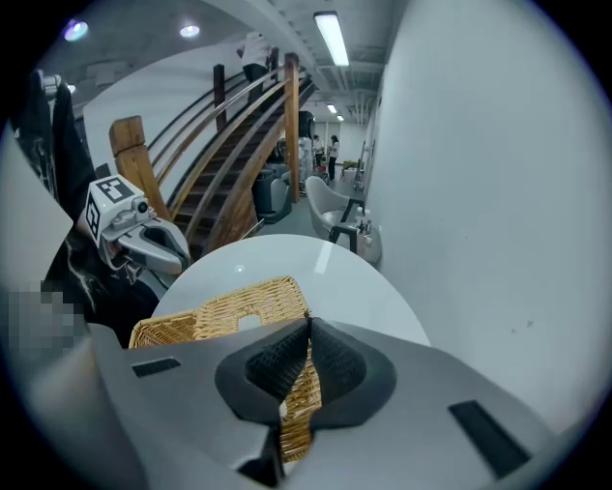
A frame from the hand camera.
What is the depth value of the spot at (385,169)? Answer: 120.7 cm
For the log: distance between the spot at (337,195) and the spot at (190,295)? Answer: 107.5 cm
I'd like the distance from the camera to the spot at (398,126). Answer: 82.0 cm
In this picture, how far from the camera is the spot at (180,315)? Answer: 14.7 cm
